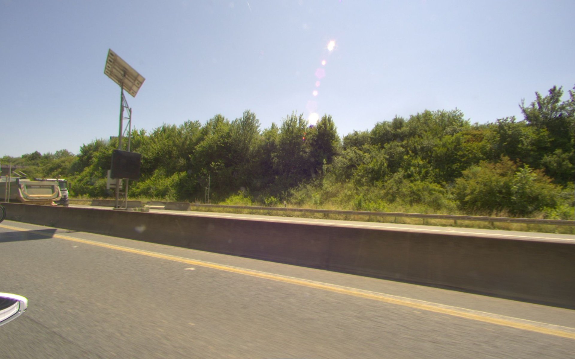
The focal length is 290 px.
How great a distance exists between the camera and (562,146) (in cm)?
2441

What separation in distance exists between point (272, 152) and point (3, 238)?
31.0m

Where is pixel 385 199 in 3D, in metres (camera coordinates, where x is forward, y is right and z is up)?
(27.83, 9.23, -1.38)

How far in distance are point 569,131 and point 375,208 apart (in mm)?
18089

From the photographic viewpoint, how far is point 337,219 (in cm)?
2433

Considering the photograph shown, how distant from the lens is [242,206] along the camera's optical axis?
99.1 feet

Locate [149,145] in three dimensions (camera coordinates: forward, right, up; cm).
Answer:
(5397, -2542, 702)

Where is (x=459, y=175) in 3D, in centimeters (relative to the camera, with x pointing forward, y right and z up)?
(2700, 1578, 81)

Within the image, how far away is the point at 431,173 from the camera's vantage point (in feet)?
92.0

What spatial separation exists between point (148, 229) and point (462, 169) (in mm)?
27269

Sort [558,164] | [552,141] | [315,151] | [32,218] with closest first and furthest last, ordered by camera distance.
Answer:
[32,218] → [558,164] → [552,141] → [315,151]

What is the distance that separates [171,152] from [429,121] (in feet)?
147

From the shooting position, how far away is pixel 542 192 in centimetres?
2128

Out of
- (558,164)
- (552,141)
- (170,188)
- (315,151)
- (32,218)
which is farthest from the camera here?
(170,188)

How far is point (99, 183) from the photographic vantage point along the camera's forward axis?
51.2 m

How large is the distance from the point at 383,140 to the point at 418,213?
13.2 metres

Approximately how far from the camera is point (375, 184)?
30.2 meters

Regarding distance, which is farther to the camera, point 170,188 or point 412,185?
point 170,188

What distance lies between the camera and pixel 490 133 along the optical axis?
2858 centimetres

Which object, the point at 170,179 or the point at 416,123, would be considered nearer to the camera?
the point at 416,123

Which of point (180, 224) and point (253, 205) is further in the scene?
point (253, 205)

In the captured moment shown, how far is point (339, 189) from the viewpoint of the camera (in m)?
32.0

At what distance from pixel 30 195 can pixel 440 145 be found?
35307 mm
